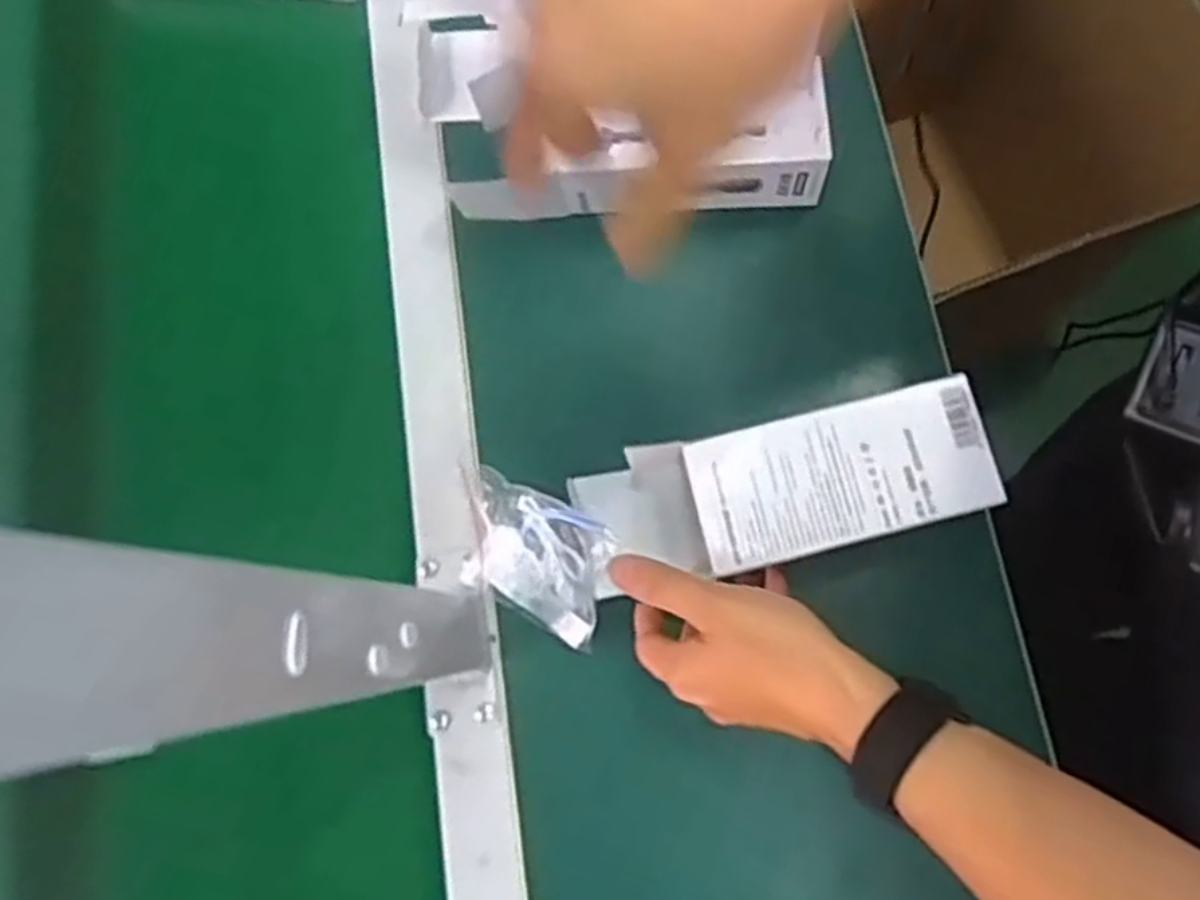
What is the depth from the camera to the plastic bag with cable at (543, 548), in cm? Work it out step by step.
Edges: (474, 506), (612, 591)
True size parallel to the image plane ≈ 9.3 cm
Size in pixels = √((612 - 474)² + (591 - 506)²) = 162 px
Focal length ≈ 960 px
Distance from the camera = focal length · true size / size in pixels = 960 · 9.3 / 162 = 55.1 cm
